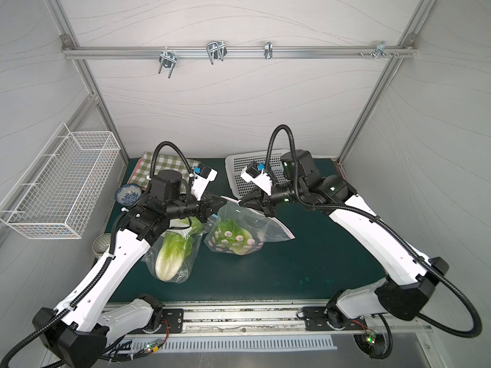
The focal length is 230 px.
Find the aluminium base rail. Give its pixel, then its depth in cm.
(216, 317), 76.4 cm
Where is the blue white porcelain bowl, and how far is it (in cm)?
(129, 196), 106.7 cm
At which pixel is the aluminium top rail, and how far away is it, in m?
(230, 51), 0.793 m
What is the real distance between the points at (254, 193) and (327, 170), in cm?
77.4
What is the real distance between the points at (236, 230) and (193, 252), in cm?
22.9
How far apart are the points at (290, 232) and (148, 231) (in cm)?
41.0
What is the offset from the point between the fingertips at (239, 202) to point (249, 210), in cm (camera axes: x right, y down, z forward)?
2.9, 2.3, -0.1
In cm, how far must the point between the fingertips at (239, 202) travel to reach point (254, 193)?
7.1
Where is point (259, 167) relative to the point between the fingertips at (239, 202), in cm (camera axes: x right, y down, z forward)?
4.2, -9.5, -10.0
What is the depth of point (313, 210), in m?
0.478
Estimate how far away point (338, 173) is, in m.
1.190
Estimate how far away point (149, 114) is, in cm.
104.4
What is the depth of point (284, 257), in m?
0.895
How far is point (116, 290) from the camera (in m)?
0.450
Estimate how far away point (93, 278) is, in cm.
41.8
